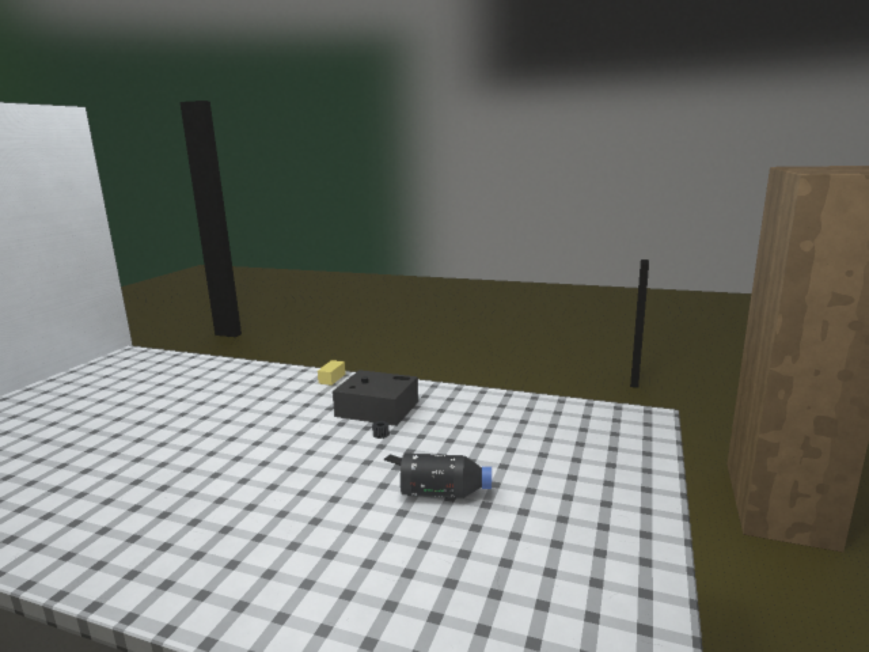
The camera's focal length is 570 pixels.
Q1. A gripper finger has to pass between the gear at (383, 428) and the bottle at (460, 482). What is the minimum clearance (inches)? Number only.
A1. 5.3

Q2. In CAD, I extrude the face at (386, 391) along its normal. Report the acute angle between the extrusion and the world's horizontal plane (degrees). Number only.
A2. 88

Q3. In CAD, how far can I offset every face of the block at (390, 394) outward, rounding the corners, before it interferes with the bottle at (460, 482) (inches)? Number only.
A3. 6.8

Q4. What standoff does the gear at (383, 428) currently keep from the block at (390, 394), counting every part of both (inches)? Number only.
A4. 0.9

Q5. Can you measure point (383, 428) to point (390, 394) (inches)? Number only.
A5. 2.8

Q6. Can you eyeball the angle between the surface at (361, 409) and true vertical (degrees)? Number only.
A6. 0

